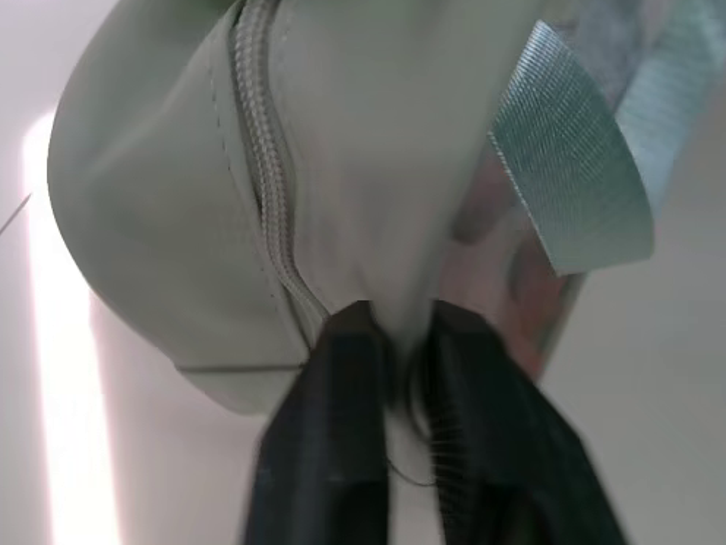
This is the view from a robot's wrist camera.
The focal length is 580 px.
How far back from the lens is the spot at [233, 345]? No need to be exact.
14 cm
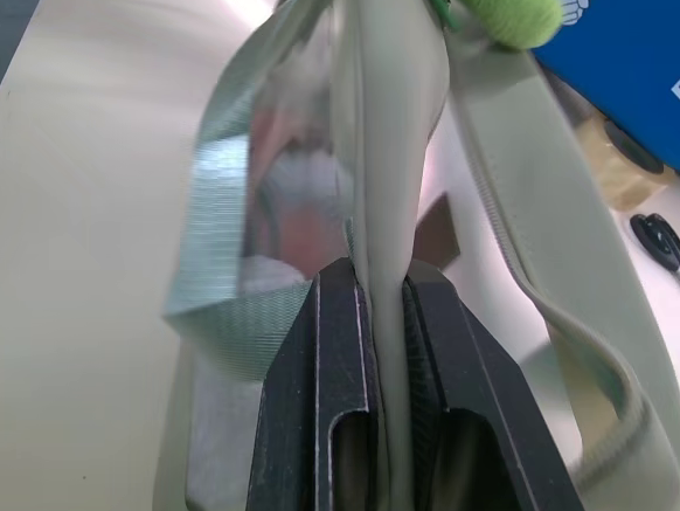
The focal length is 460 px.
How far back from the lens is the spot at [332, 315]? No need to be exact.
7 cm
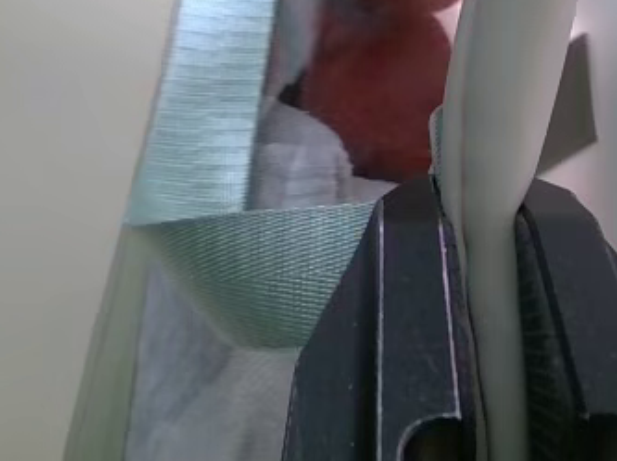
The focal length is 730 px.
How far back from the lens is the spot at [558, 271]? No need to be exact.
7 cm
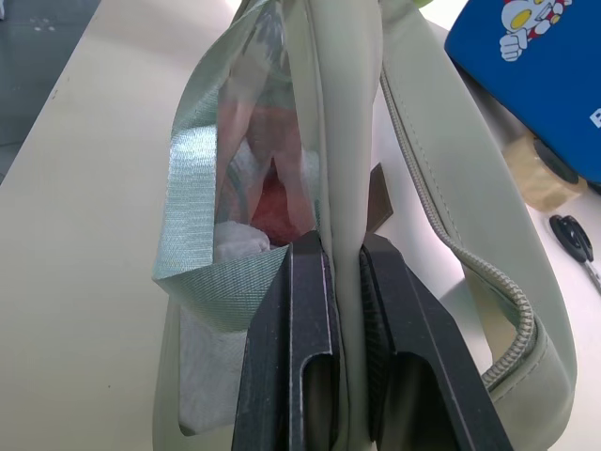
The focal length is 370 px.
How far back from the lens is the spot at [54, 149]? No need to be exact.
23 cm
